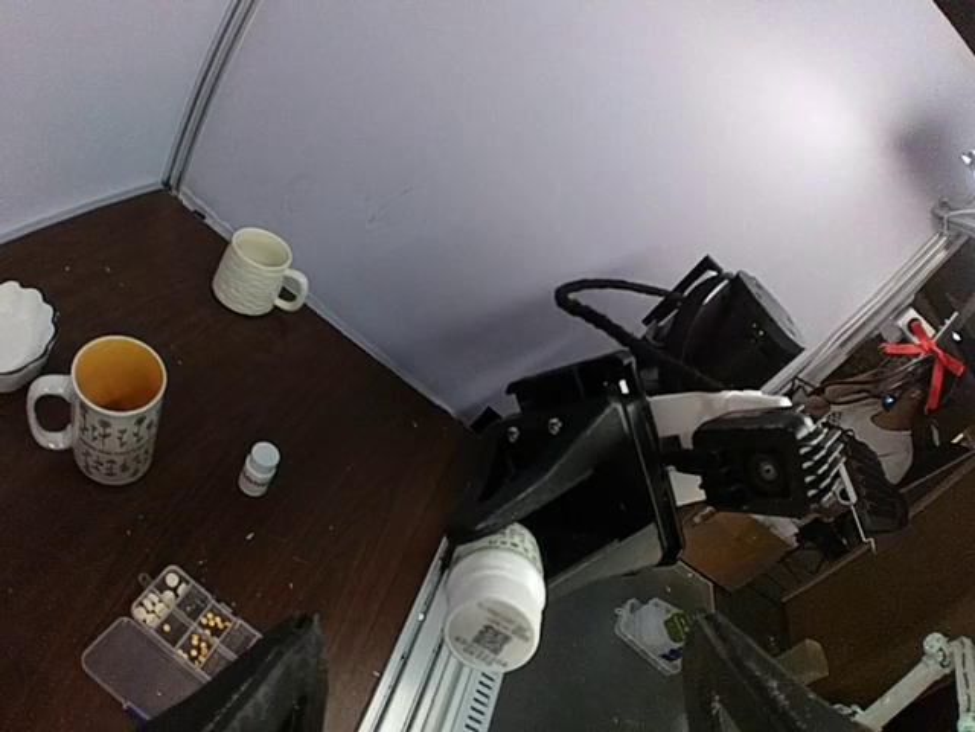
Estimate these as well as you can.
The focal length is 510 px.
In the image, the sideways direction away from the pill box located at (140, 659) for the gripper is right.
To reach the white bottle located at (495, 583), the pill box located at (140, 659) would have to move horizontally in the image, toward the right.
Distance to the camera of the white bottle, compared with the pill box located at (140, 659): closer.
